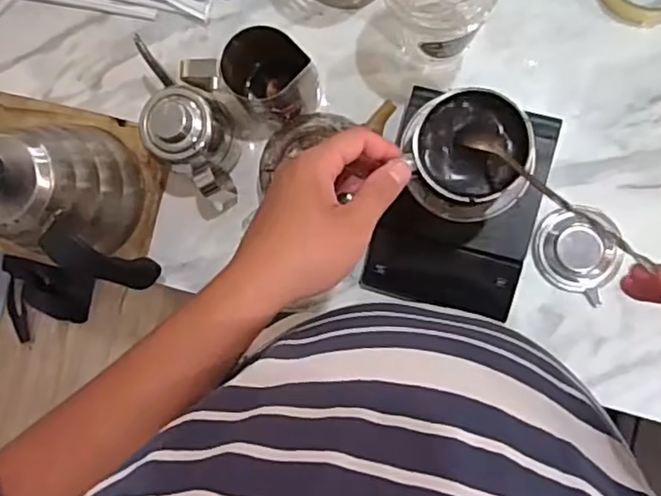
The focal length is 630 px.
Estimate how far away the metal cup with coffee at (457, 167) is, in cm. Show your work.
Opposite edges: (399, 146), (535, 146)
True span: about 9.3 cm
Apparent span = 535 - 399 = 136 px
Distance = focal length * true span / apparent span = 630 * 9.3 / 136 = 43.1 cm
